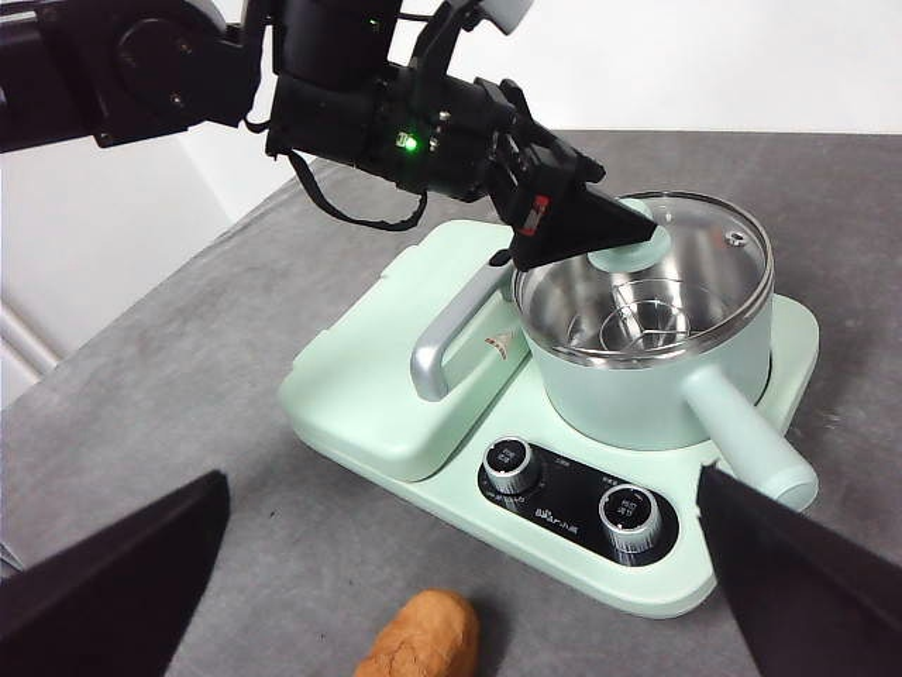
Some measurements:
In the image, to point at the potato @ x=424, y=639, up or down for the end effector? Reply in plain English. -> Move down in the image.
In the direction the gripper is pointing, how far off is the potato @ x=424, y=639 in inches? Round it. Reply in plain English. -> 7 inches along the approach axis.
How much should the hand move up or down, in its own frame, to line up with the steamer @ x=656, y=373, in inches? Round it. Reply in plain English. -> The gripper should go 3 inches down.
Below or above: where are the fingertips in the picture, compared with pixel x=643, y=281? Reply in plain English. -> In the picture, the fingertips are below pixel x=643, y=281.
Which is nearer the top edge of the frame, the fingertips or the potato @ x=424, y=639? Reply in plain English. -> The fingertips are nearer the top of the frame than the potato @ x=424, y=639.
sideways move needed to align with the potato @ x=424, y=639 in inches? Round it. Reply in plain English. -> Just about 1 inch left.
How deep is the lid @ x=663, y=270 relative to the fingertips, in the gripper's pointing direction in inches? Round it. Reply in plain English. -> That'd be 11 inches.
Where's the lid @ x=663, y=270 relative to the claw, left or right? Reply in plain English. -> From what I can see, right.
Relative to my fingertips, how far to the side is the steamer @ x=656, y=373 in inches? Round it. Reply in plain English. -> 4 inches right or so.
